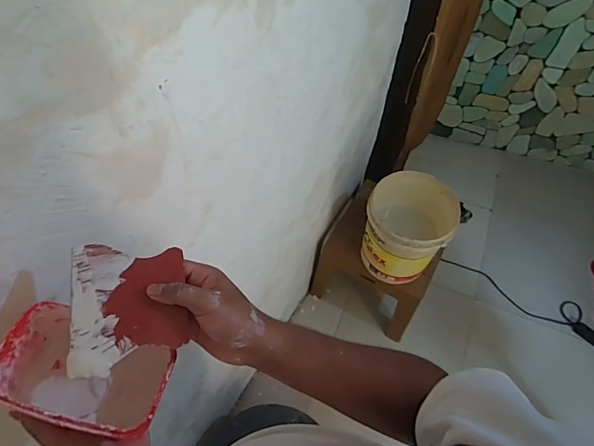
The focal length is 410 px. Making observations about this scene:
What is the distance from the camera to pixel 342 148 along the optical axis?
143.9 cm

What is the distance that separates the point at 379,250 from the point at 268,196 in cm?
67.1

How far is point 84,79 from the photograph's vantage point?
396mm

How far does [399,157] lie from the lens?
6.110 ft

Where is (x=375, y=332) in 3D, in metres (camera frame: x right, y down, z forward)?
(0.393, 0.545, 2.052)

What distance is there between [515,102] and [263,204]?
202.6 cm

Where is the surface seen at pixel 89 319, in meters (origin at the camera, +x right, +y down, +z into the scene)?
(-0.198, 0.092, 0.381)

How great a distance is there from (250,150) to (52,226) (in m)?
0.419

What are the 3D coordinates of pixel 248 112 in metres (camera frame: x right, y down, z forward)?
(-0.087, -0.198, 0.726)

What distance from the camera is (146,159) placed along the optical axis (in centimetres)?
53.6

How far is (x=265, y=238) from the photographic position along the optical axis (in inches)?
44.91

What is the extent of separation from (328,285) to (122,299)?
1744mm

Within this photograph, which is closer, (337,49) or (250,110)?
(250,110)

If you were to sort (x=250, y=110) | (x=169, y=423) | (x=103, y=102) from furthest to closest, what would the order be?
(x=169, y=423) > (x=250, y=110) > (x=103, y=102)

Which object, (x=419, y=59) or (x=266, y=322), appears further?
(x=419, y=59)

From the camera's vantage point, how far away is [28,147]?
37.9 centimetres

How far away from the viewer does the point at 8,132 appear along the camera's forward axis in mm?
355

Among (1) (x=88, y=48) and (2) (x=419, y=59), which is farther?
(2) (x=419, y=59)

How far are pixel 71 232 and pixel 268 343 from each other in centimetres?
27.6

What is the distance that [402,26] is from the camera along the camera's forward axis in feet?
4.556

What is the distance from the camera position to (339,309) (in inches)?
82.38

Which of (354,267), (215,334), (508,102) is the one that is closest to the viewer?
(215,334)

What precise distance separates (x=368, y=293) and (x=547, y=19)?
1518 mm
